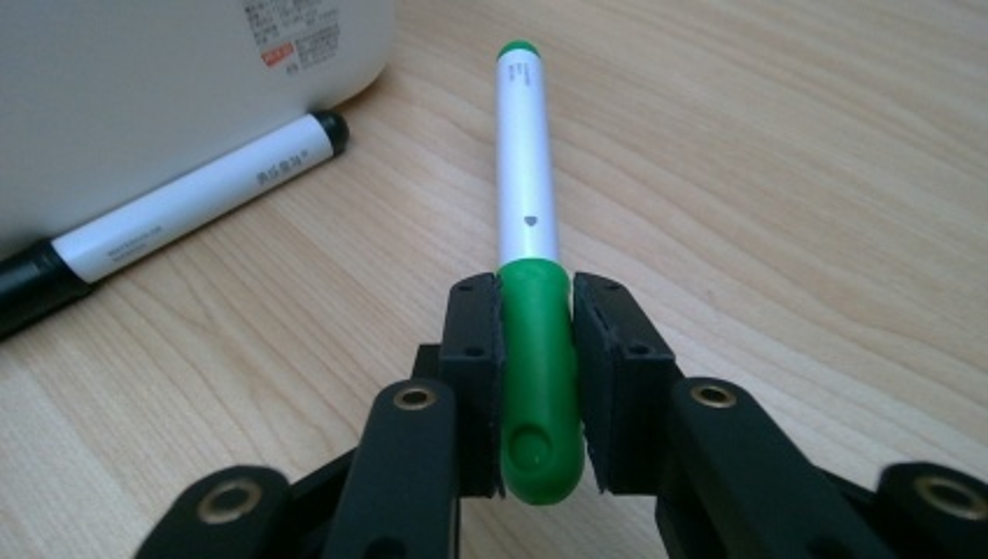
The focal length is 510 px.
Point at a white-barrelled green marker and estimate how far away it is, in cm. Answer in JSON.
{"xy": [527, 175], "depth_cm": 13.0}
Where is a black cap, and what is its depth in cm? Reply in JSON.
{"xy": [38, 285], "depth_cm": 13.3}
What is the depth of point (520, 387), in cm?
9.1
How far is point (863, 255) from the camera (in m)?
0.162
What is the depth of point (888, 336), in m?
0.146
